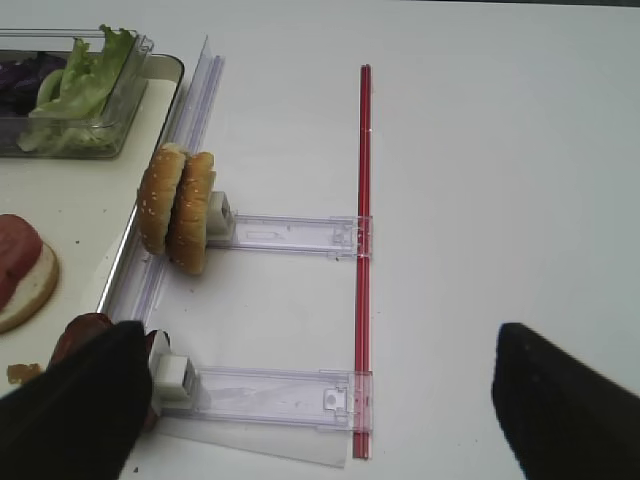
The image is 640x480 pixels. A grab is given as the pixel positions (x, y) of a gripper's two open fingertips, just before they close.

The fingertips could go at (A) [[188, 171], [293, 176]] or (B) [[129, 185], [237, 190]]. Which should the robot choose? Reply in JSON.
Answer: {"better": "B", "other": "finger_hits_object"}

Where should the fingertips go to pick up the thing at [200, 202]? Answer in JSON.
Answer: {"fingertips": [[129, 196], [226, 198]]}

